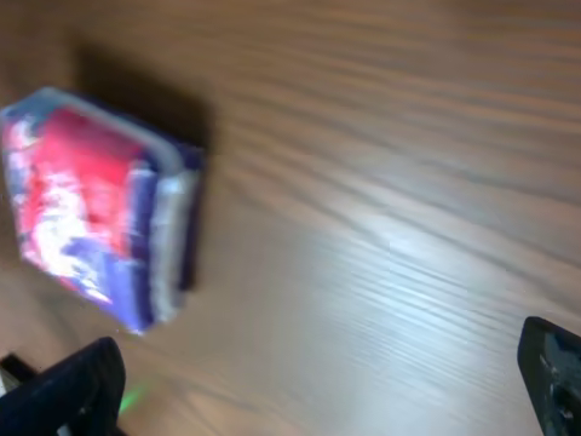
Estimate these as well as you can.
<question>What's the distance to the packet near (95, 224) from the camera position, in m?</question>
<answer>0.23 meters</answer>
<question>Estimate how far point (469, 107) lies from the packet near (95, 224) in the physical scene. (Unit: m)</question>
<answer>0.20 meters</answer>
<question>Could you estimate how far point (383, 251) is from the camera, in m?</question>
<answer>0.21 meters</answer>
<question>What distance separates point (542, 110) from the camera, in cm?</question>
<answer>15 centimeters</answer>
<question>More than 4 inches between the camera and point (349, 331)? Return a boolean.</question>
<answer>true</answer>
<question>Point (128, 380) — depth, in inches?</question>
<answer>17 inches</answer>
